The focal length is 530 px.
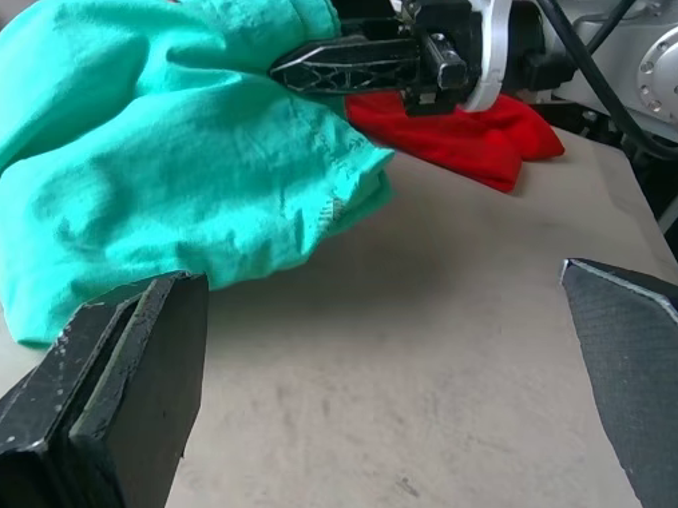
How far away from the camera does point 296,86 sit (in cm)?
22.8

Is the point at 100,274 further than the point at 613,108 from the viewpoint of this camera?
No

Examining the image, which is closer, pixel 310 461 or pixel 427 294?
pixel 310 461

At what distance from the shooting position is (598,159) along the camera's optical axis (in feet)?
1.773

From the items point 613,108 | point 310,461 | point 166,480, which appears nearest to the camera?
point 166,480

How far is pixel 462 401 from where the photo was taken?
21.2 centimetres

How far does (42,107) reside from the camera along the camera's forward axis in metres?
0.187

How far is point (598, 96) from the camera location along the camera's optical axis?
9.42 inches

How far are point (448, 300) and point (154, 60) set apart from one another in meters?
0.172

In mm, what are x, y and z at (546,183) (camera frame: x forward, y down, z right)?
(438, -58, 172)

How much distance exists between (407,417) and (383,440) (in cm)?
1.6

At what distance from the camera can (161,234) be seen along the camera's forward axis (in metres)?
0.187

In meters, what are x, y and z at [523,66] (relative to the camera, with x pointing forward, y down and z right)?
(0.252, -0.090, 0.088)

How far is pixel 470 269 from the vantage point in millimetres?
293

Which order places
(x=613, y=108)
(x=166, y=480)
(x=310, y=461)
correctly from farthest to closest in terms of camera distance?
(x=613, y=108) > (x=310, y=461) > (x=166, y=480)

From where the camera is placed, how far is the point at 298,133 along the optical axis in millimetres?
218

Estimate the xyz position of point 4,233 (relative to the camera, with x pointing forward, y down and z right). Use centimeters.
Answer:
(17.5, -0.7, -11.3)

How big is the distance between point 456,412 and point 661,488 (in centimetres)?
13.7

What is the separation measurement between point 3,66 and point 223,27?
0.087 m

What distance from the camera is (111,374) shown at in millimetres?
63

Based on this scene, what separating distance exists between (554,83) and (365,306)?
141 millimetres

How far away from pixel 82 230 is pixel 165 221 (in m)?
0.028

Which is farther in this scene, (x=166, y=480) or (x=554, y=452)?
(x=554, y=452)
